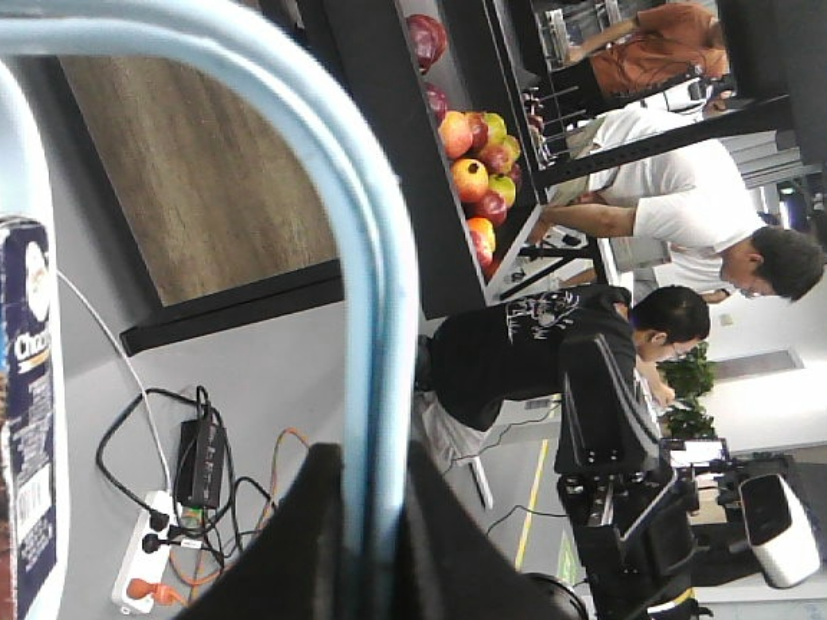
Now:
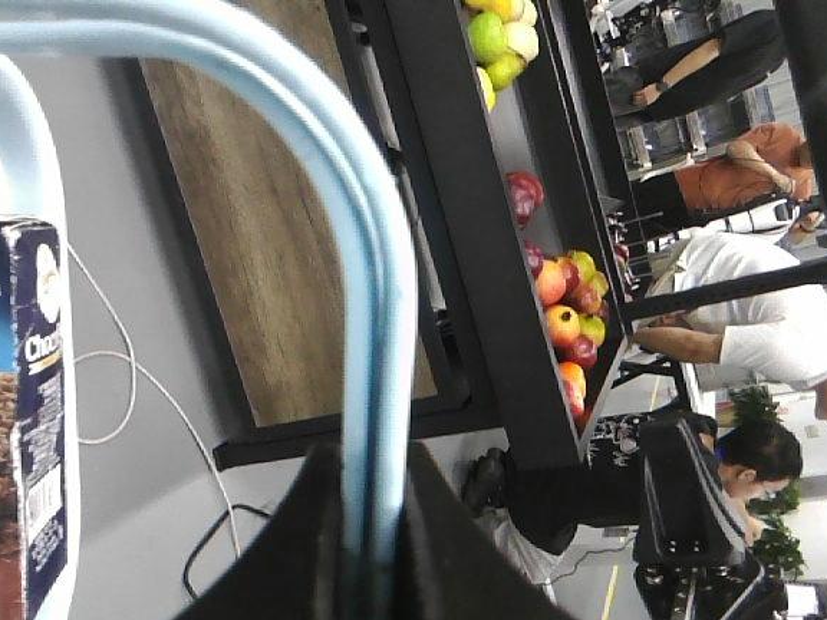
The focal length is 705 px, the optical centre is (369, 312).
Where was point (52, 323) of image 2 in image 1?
moved
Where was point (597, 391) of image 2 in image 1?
[507, 247]
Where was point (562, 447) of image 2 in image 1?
[468, 293]
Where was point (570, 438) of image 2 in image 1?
[477, 284]
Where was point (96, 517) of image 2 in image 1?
out of view
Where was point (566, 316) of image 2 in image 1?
[473, 168]
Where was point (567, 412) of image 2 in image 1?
[474, 260]
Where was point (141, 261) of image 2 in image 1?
hidden
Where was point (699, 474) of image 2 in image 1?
moved
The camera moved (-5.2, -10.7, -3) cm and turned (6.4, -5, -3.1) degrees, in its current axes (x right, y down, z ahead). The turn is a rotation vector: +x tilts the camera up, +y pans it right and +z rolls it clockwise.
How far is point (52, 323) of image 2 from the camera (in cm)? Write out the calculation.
Same point in image 1: it moved, so can't triangulate
Estimated depth ≈ 22.5 cm
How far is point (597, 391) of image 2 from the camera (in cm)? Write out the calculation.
Same point in image 1: (507, 247)
Lens distortion: small
With the camera's turn undone = (507, 247) rotated by (-6.4, 5, 3.1) degrees = (573, 335)
Parallax in y = 335 - 391 = -56 px
Pixels from centre = 335 - 312 = 23 px
Depth = (focal length · move down - pixels from centre · move ahead) / parallax = (705 · (-10.7) - 23 · (-3)) / (-56) = (-7543.5 - (-69)) / (-56) = -7474.5 / (-56) = 133.5 cm
